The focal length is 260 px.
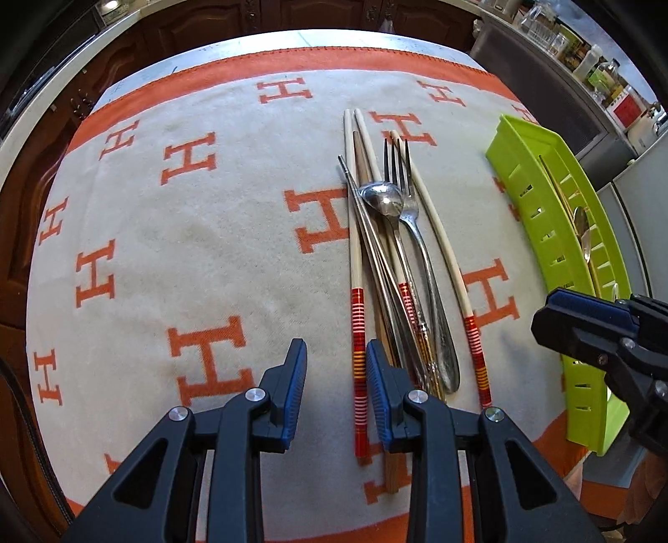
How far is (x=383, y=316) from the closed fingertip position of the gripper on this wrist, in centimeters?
3.3

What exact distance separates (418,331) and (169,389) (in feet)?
0.469

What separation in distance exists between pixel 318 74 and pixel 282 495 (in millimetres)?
343

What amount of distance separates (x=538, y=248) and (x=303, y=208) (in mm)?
186

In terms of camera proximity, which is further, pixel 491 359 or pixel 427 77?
pixel 427 77

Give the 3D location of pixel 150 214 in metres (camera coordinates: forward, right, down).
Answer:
(0.141, -0.126, -0.048)

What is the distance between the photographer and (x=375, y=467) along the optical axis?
4.47 inches

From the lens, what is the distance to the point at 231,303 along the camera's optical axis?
13.1 cm

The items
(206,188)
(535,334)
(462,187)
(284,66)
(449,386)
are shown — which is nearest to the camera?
(535,334)

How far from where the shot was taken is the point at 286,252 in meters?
0.142

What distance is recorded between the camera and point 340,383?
126 millimetres

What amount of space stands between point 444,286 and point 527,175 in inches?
4.87

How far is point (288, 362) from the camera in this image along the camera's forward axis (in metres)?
0.102

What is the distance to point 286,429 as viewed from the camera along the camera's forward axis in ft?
0.230

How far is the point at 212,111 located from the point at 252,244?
5.78 inches

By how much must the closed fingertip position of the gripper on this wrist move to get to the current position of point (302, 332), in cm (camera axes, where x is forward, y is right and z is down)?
(0.1, -1.6, -0.9)

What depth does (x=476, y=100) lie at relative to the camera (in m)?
0.222

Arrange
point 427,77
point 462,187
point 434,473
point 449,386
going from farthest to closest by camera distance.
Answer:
point 427,77
point 462,187
point 449,386
point 434,473

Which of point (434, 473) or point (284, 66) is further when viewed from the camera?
point (284, 66)

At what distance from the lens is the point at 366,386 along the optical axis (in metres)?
0.124

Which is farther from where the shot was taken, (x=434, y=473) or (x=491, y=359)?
(x=491, y=359)

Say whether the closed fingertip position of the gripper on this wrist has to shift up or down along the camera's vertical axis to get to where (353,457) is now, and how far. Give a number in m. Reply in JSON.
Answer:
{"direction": "down", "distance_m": 0.059}

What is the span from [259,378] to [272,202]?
0.103m

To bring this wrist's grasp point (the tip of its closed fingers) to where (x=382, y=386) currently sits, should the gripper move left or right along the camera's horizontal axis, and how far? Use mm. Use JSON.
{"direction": "right", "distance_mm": 18}

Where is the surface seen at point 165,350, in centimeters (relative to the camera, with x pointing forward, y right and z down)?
(12.0, -9.4, 3.8)

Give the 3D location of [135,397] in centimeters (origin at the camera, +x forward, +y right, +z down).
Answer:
(10.9, -11.8, 6.8)

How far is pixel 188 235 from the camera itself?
0.139m
